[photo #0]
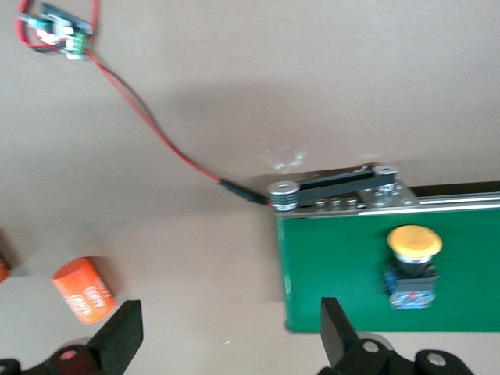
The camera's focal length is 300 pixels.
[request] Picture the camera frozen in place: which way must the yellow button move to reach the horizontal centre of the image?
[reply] left
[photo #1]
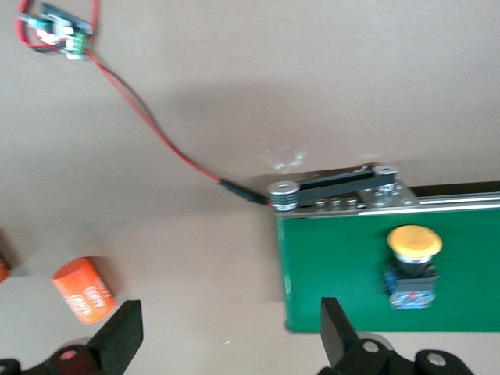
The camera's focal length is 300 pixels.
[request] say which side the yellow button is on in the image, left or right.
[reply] right
